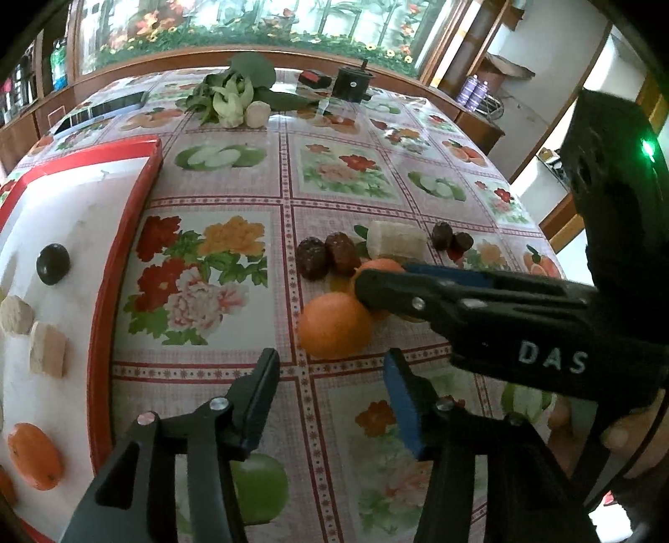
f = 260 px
- Teleop here, how wide is the small orange at x=333, y=325 so I can set the jaws (mm)? Roughly is fine.
= 36
- What's the depth of the small orange at x=333, y=325 in this frame (mm)? Roughly is fine.
= 115
